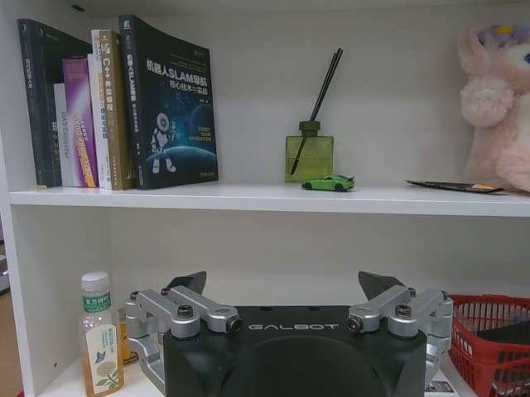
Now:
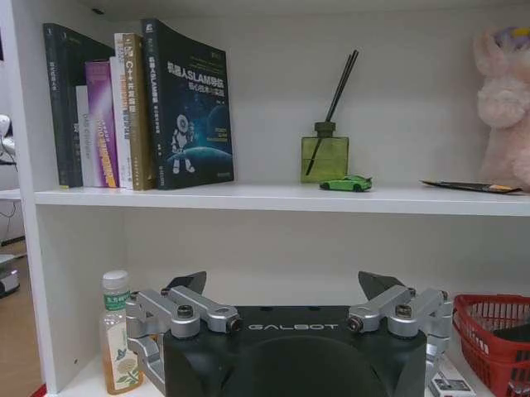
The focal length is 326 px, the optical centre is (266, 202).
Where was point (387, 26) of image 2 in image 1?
[371, 24]
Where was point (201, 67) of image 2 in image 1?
[183, 65]
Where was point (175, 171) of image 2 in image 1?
[155, 171]
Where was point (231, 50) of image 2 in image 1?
[213, 48]
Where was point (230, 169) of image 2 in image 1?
[214, 169]
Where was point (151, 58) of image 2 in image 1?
[128, 55]
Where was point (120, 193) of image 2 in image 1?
[99, 193]
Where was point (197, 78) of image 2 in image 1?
[179, 77]
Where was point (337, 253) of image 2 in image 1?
[323, 253]
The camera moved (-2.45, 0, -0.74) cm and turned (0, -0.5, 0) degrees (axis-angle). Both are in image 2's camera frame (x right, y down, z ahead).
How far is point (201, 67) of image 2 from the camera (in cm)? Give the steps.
In image 1: (183, 65)
Lens distortion: small
Corrected for the turn = (183, 65) rotated by (0, 0.5, 0) degrees = (186, 65)
Parallax in x = 186 - 201 = -15 px
Pixels from centre = 186 - 266 = -80 px
Depth = (focal length · move right - pixels from centre · move ahead) / parallax = (326 · (-2.45) - (-80) · (-0.74)) / (-15) = (-798.7 - 59.2) / (-15) = -857.9 / (-15) = 57.2 cm
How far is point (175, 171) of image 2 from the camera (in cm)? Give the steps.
In image 1: (155, 171)
Lens distortion: small
Corrected for the turn = (155, 171) rotated by (0, 0.5, 0) degrees = (158, 171)
Parallax in x = 158 - 175 = -17 px
Pixels from centre = 158 - 266 = -108 px
Depth = (focal length · move right - pixels from centre · move ahead) / parallax = (326 · (-2.45) - (-108) · (-0.74)) / (-17) = (-798.7 - 79.92) / (-17) = -878.62 / (-17) = 51.7 cm
